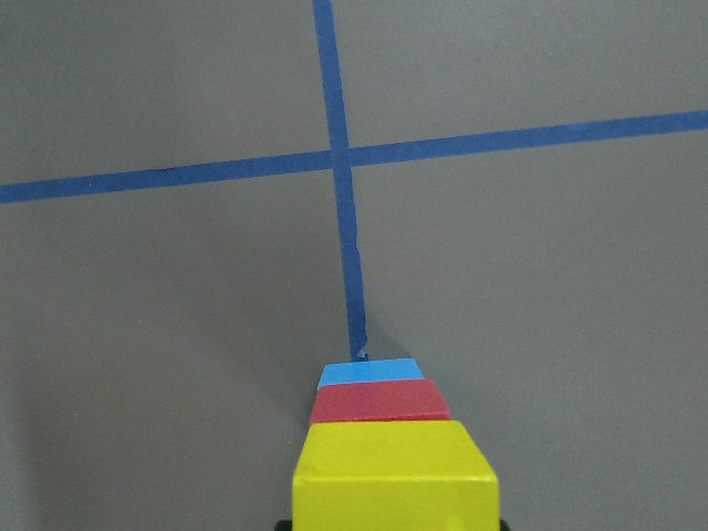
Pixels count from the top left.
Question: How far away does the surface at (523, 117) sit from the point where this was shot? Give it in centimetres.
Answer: ~27.2 cm

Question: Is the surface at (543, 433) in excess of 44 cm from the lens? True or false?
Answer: false

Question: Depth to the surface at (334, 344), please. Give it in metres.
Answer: ~0.277 m

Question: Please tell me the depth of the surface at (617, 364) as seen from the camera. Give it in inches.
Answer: ~10.8 in

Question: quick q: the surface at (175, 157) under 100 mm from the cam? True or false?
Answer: false

